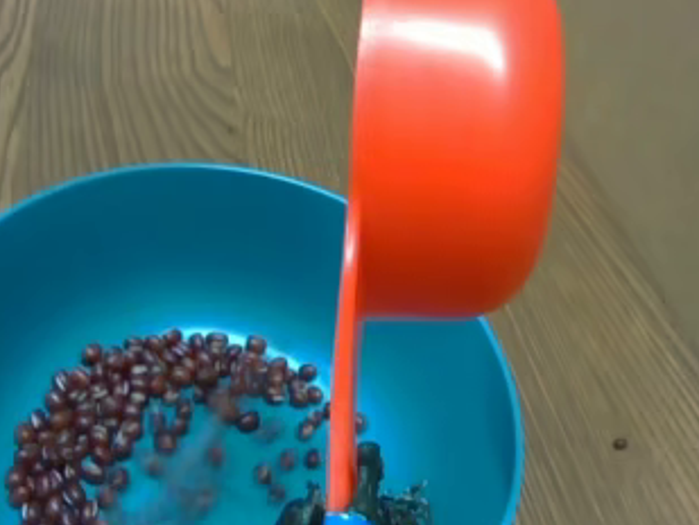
Which one is more in the foreground, pixel [625, 26] or pixel [98, 460]? pixel [98, 460]
Not the pixel distance, the real one: how far is pixel [605, 150] from pixel [620, 75], in mm? 52 millimeters
Depth of pixel [28, 469] from the viewer, in mm? 224 millimeters
camera-to-pixel [605, 150] minus camera-to-pixel [154, 308], in mm? 246 millimeters
How much distance lies between pixel [154, 308] and pixel [28, 469], point to point, in mm? 71 millimeters
Pixel [625, 26] is how far from pixel [107, 78], in mm? 346 millimeters
